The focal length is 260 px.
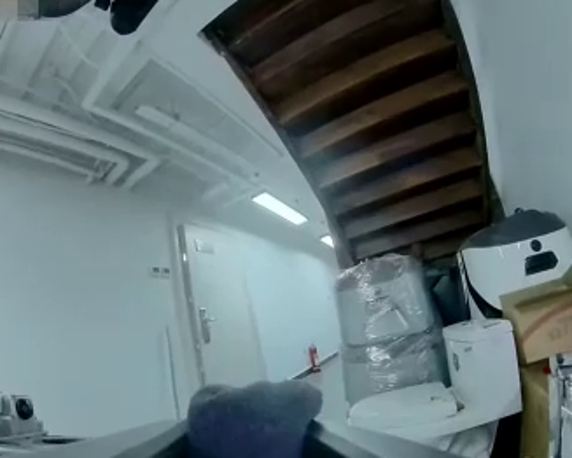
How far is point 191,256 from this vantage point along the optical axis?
7.879ft

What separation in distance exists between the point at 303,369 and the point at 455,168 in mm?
3044

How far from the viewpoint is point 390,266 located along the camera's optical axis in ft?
4.32

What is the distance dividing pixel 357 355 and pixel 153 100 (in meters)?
2.17

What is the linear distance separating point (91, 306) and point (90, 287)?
138 millimetres

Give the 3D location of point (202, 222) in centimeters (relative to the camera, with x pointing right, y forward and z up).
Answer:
(-88.8, 275.0, 8.3)

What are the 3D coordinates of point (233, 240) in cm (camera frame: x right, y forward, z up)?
(-62.0, 310.5, -12.5)

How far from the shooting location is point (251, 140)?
2.48m

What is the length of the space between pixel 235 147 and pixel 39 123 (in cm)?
163.2

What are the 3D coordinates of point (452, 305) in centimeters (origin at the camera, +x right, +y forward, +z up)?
(117.1, 165.7, -47.9)

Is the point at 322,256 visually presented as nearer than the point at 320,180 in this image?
No

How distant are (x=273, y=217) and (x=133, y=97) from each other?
9.305 ft

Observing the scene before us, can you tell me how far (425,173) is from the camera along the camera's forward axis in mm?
1871

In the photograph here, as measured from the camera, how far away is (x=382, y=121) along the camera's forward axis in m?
1.65

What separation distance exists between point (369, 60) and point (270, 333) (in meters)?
2.82

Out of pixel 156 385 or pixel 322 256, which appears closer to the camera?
pixel 156 385

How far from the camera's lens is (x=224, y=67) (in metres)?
1.50

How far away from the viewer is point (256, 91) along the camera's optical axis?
62.30 inches

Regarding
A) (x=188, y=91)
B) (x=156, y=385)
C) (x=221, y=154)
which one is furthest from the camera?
(x=221, y=154)

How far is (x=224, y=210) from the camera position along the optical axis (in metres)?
3.21

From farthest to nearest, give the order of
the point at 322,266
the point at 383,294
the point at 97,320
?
the point at 322,266, the point at 97,320, the point at 383,294

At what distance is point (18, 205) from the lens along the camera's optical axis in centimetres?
125.5

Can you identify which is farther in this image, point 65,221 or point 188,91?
point 188,91
